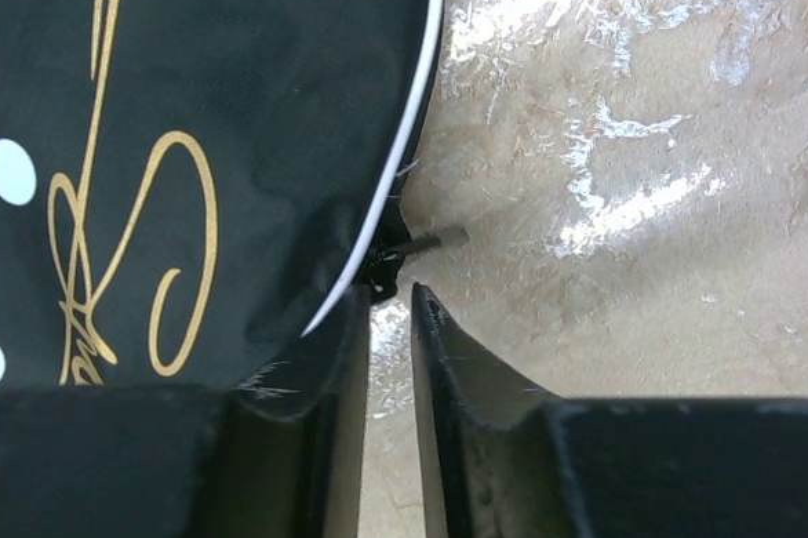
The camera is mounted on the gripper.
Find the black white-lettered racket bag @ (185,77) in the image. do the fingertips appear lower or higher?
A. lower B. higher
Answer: A.
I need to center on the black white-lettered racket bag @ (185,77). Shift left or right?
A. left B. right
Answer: A.
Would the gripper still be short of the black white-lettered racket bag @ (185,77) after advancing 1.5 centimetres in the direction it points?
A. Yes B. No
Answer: A.
